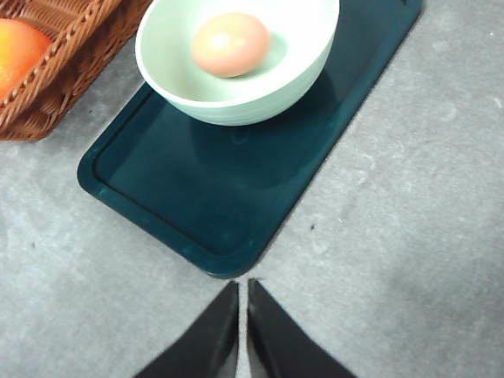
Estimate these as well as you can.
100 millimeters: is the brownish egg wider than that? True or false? false
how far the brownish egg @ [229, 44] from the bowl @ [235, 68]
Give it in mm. 16
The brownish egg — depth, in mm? 273
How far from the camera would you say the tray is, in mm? 273
